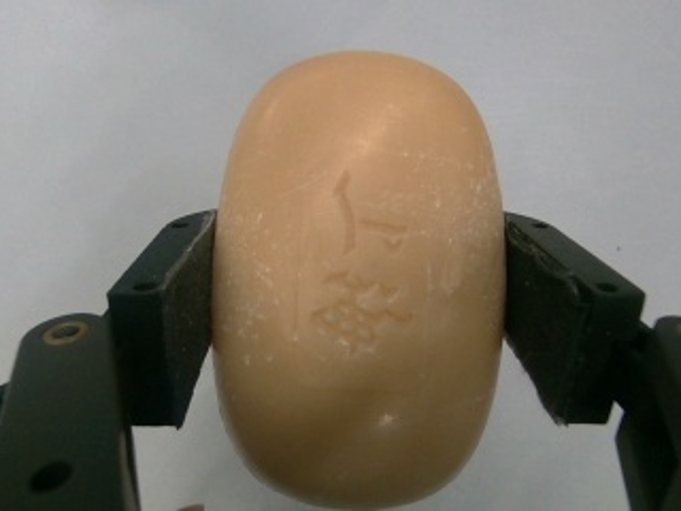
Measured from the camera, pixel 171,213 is 16.9 centimeters away.
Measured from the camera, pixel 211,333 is 8.9 centimeters away.
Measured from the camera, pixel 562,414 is 7.8 centimeters away.
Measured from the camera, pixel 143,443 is 15.4 centimeters away.
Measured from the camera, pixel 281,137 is 8.2 centimeters away.
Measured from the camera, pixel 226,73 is 17.9 centimeters away.
